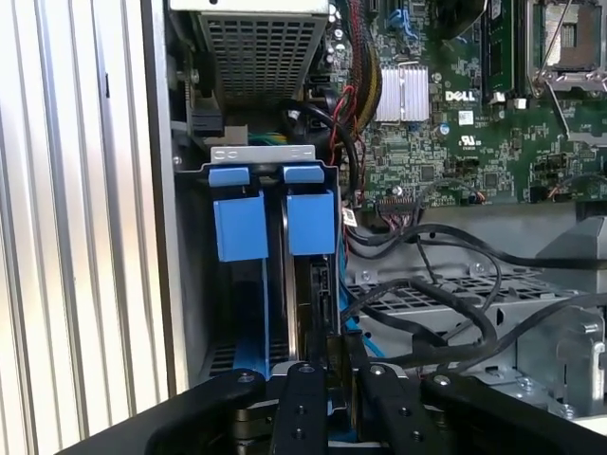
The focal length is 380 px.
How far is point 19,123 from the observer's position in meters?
0.28

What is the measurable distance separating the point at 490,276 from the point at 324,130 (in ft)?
0.66

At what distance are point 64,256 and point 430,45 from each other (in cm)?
33.6

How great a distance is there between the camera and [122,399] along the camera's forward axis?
300 millimetres

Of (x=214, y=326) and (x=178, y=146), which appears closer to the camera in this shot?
(x=178, y=146)

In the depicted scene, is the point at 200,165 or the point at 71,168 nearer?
the point at 200,165

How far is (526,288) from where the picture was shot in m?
0.27

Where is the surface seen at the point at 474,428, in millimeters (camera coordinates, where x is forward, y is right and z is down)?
(87, 40, 46)

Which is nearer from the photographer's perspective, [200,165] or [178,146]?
[178,146]

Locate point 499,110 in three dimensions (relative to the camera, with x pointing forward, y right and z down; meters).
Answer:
(0.313, 0.165, -0.103)

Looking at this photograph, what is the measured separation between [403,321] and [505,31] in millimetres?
238

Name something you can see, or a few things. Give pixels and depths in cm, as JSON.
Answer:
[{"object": "motherboard", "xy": [455, 124], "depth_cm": 31.2}]

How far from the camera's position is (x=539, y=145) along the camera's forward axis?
326 mm

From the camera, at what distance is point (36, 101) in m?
0.28

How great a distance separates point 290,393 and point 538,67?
353mm

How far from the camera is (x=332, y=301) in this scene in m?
0.17

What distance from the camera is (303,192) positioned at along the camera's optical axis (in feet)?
0.54

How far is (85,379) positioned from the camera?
295mm
